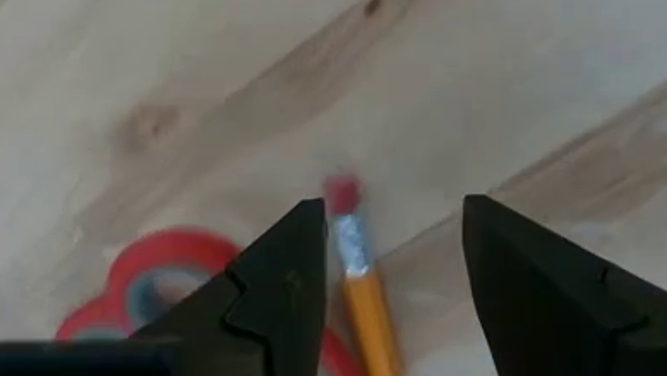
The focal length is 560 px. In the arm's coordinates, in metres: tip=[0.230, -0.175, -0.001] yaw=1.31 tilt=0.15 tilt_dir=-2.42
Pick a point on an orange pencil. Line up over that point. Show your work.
Orange pencil: at (366, 301)
Spot straight below the gripper: (392, 190)
Gap right in the image ≈ -0.005 m
Gap up in the image ≈ -0.025 m
Image right, in the arm's axes = (cos(yaw), sin(yaw)) = (cos(1.31), sin(1.31)) = (0.258, 0.966)
Image up, in the arm's axes = (-sin(yaw), cos(yaw)) = (-0.966, 0.258)
Move = gap right · image right + gap up · image up = -0.005 · (0.258, 0.966) + (-0.025) · (-0.966, 0.258) = (0.023, -0.011) m
Target = tip + move = (0.230, -0.175) + (0.023, -0.011) = (0.253, -0.186) m
Length of the move = √(0.023² + (-0.011)²) = 0.025 m
Lined up to begin with (within 0.02 m)? 0.025 ≥ 0.02, so no
